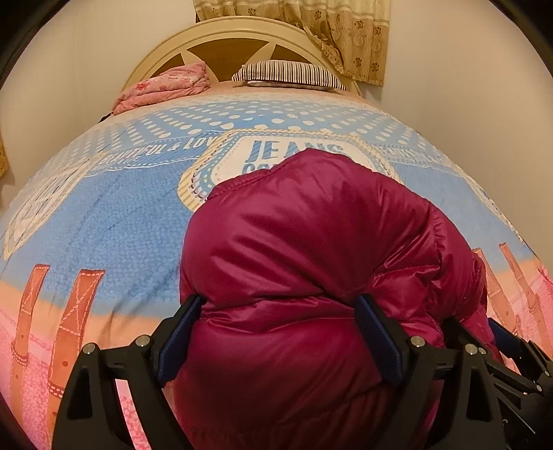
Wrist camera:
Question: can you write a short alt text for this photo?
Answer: a robot gripper holds a shiny maroon puffy item over a bed with a printed bedspread.

Question: In this picture, how far from the camera is the striped pillow at column 289, row 73 (millimeters)? No need to be exact. Just the number.
Answer: 932

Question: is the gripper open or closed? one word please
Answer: closed

Question: Need depth of the magenta puffer jacket at column 311, row 277 from the camera. In millimeters, please. No need to be exact. Just the number.
Answer: 92

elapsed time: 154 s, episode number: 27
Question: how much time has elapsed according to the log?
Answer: 154 s

Question: Depth estimate for the printed bedspread at column 114, row 222, please. In millimeters, please. No need to be exact. Just the number.
Answer: 197

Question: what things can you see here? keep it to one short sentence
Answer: there's a shiny maroon puffy item, black gripper fingers, a bed with a printed bedspread, a headboard, a pink pillow, a striped pillow and patterned curtains.

Question: Work out how far the point at column 162, row 87 is from the camera's viewpoint. In millimeters, please. No need to be exact. Just the number.
Answer: 797

